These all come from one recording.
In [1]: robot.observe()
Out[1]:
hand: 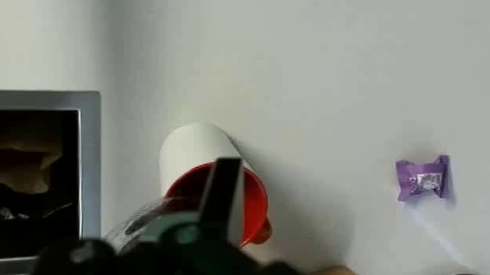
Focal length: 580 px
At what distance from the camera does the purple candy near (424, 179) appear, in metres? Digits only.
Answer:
0.645
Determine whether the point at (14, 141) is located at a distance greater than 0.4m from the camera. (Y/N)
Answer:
Y
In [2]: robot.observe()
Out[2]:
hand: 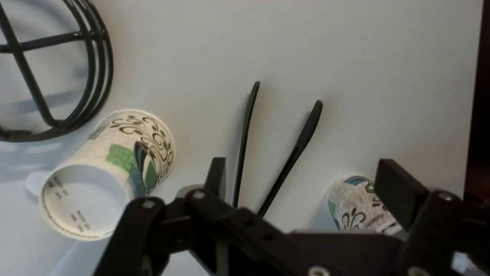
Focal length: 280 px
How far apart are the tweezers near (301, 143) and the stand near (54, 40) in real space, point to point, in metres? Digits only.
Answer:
0.244
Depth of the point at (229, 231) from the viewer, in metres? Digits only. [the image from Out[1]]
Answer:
0.129
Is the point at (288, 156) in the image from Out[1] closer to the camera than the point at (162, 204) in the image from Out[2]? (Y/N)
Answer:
N
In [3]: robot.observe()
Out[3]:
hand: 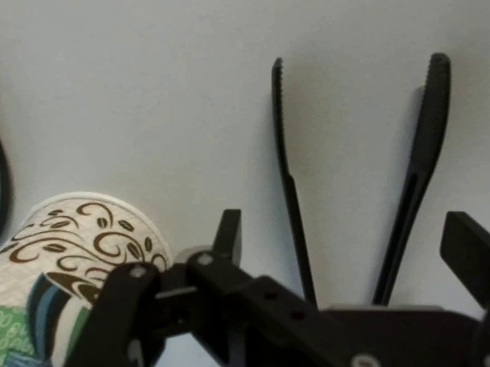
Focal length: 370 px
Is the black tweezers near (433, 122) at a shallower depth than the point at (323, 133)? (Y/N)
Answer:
Y
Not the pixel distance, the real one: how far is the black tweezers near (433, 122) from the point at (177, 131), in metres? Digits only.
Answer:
0.120
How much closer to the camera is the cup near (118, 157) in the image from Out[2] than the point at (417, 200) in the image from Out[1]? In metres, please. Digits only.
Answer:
0.452
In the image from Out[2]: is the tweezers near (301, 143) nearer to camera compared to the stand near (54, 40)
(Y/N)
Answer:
N
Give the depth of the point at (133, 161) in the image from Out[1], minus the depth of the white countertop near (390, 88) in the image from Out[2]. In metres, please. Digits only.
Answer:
0.260
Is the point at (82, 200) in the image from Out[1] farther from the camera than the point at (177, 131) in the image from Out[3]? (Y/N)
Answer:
Y
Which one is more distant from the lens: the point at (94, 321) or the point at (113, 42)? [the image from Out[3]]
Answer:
point at (113, 42)
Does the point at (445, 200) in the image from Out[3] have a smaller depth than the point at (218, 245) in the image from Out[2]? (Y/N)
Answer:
N
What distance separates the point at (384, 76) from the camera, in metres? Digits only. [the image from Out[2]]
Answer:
0.308
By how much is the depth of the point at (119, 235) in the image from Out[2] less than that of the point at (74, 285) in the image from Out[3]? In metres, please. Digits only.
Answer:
0.061
